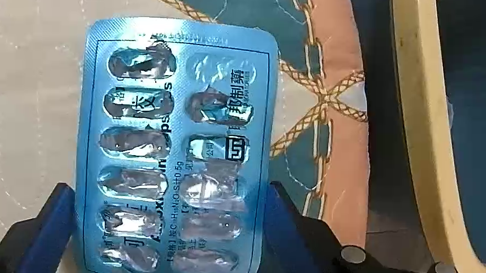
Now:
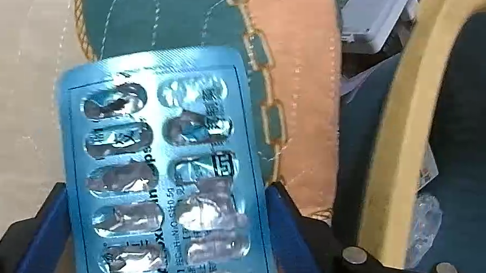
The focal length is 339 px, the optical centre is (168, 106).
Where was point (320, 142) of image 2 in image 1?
[340, 9]
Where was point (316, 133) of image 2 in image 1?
[335, 1]
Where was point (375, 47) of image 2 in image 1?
out of view
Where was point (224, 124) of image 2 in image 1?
moved
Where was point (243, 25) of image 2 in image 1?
out of view
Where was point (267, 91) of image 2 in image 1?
out of view
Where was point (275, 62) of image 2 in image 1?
out of view
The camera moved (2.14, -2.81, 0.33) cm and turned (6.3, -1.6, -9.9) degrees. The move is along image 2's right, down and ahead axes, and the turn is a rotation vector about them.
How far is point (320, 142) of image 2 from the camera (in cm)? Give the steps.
In image 1: (340, 9)
Lens distortion: too large to triangulate
Depth by eye: about 12.3 cm
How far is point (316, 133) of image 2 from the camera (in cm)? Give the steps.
In image 1: (335, 1)
Lens distortion: too large to triangulate
Depth by eye: about 12.3 cm
